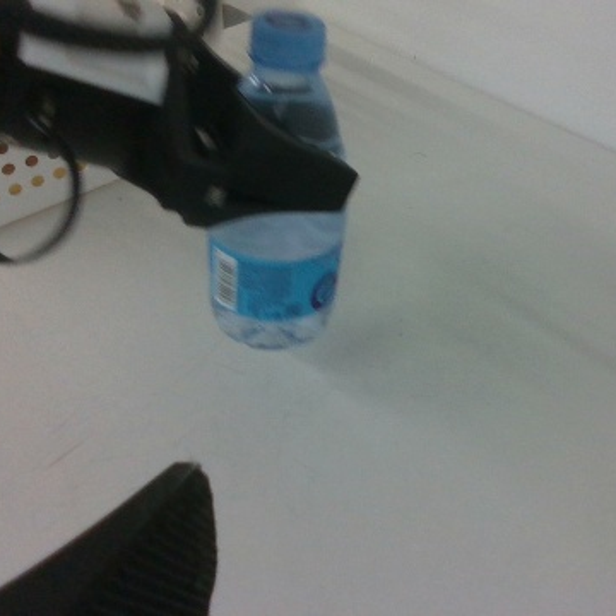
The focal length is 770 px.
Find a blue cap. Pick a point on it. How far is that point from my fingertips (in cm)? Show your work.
Where the fingertips would meet: at (445, 512), depth ~ 11.9 cm
Blue cap: at (286, 31), depth ~ 30.3 cm
Ahead = object depth - fingertip depth = 30.3 - 11.9 = 18.4 cm
Right of the fingertips ~ -5.2 cm
Down from the fingertips ~ -13.9 cm
Straight-line distance = sqrt(ahead**2 + right**2 + down**2) = sqrt(18.4**2 + (-5.2)**2 + (-13.9)**2) = 23.6 cm
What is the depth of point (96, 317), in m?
0.478
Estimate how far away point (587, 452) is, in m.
0.416
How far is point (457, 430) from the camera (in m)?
0.424
